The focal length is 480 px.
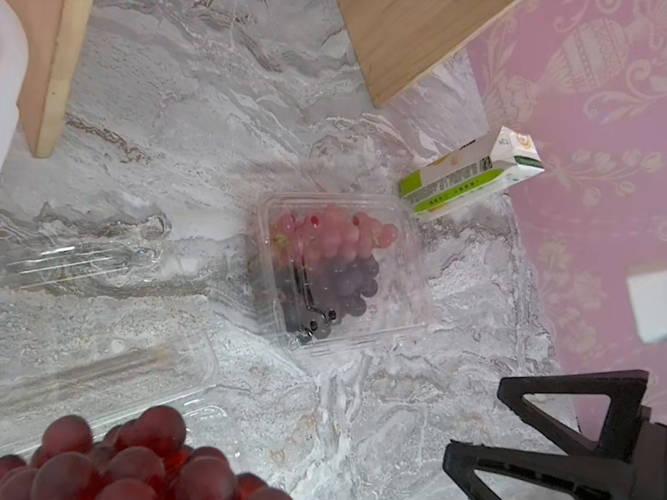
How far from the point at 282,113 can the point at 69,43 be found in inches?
11.11

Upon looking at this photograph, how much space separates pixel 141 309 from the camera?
37.0cm

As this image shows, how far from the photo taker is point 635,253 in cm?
69.6

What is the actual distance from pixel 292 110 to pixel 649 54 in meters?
0.450

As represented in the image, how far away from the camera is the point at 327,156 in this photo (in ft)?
1.767

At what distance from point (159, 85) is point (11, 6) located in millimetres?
151

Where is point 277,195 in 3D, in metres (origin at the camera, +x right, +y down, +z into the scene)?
(-0.057, -0.047, 0.460)

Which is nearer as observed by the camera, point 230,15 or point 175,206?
point 175,206

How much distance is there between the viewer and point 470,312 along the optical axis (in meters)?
0.618

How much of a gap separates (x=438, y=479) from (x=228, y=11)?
507mm

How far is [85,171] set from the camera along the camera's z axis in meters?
0.371

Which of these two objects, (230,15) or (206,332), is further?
(230,15)

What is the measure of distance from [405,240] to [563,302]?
1.085 feet

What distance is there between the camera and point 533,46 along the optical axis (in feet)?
2.507

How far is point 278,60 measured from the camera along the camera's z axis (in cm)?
53.0

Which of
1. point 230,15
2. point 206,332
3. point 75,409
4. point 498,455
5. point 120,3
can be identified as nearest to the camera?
point 498,455

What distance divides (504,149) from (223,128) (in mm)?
263

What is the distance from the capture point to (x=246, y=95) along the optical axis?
0.492 meters

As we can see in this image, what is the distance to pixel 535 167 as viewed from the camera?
495 mm

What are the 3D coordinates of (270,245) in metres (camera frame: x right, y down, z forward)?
(-0.055, -0.003, 0.398)

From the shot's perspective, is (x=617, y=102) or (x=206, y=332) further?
(x=617, y=102)

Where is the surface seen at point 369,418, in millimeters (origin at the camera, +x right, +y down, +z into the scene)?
(32, 158, 482)

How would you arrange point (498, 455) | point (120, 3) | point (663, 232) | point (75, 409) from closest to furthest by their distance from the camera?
point (498, 455) → point (75, 409) → point (120, 3) → point (663, 232)
